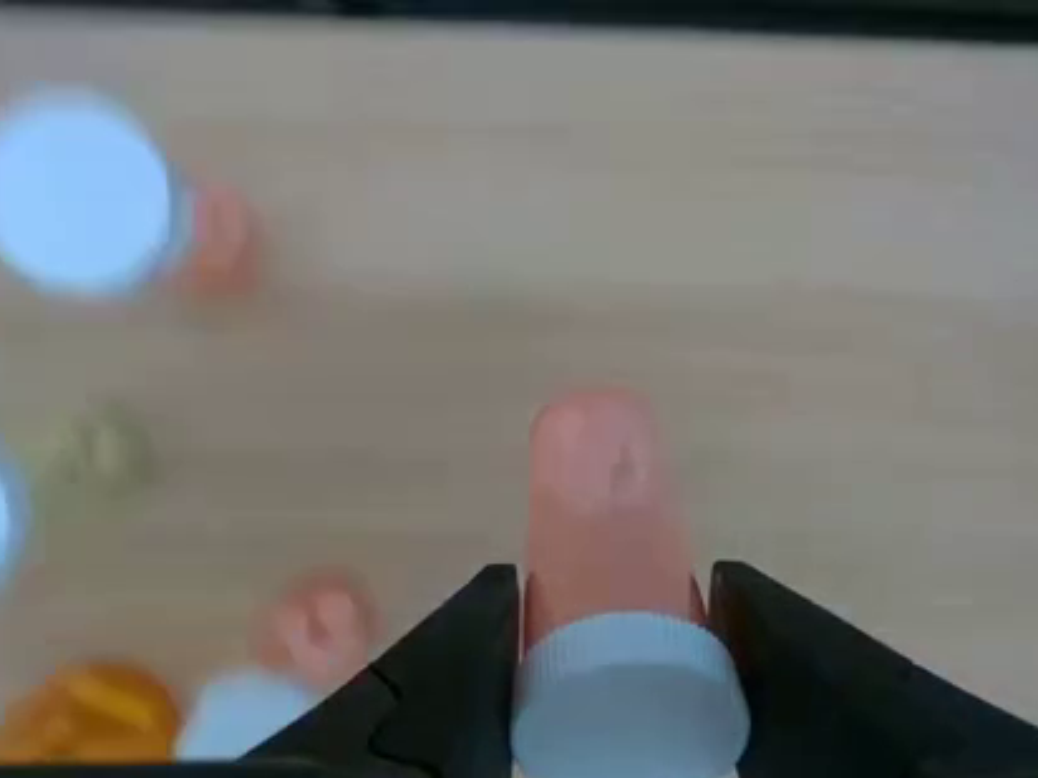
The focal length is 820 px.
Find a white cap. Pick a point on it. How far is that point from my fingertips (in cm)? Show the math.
Where the fingertips would meet: pixel (612, 604), depth: about 11.0 cm
White cap: pixel (633, 706), depth: about 8.6 cm
Forward = object depth - fingertip depth = 8.6 - 11.0 = -2.4 cm
Right of the fingertips: about 0.0 cm
Down from the fingertips: about 0.7 cm
Total distance = sqrt(forward^2 + right^2 + down^2) = sqrt((-2.4)^2 + 0.0^2 + 0.7^2) = 2.5 cm
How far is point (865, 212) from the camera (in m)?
0.199
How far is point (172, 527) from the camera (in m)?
0.183
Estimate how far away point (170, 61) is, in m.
0.166
